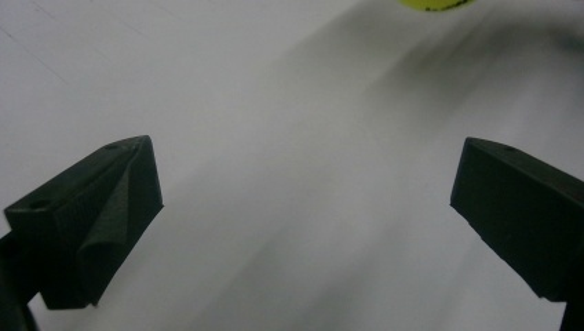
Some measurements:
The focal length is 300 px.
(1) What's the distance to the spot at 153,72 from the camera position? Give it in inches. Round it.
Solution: About 8 in.
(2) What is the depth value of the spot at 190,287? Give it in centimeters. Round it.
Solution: About 12 cm.
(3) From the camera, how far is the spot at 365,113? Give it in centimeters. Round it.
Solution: About 18 cm.
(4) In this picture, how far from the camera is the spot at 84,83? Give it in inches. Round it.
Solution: About 7 in.
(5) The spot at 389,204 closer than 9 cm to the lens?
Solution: No.
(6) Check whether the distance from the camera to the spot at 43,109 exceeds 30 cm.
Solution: No.
